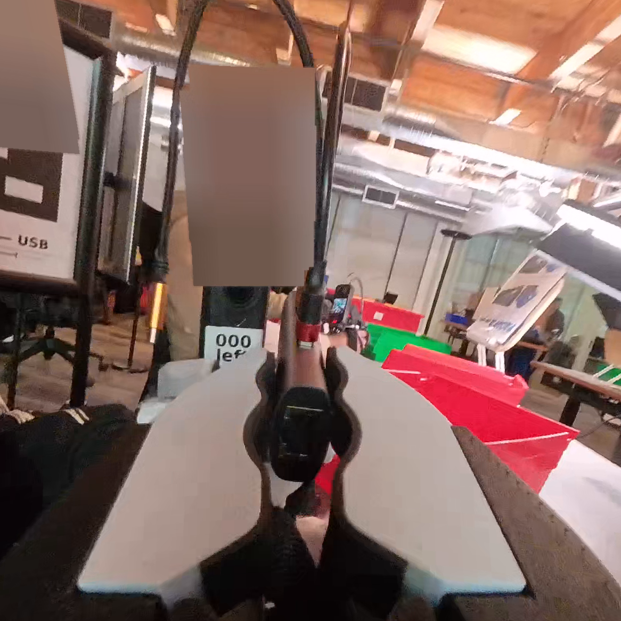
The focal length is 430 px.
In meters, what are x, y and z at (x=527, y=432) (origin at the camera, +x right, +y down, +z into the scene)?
(0.267, 0.156, 0.515)

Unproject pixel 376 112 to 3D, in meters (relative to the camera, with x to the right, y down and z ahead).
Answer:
(0.641, -1.855, 4.607)

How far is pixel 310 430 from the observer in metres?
0.110

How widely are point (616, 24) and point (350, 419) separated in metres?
4.341

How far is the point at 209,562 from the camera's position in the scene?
60 mm

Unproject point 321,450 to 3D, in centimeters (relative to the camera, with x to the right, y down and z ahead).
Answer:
(0.3, 3.9, 11.1)

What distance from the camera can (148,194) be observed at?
4909 mm

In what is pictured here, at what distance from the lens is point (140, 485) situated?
0.074 m

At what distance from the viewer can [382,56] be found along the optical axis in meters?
5.109

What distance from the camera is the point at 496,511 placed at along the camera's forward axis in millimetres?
71

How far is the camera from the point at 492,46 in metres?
4.609

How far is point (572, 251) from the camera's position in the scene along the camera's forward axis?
83.3 cm

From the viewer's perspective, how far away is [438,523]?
0.224 ft
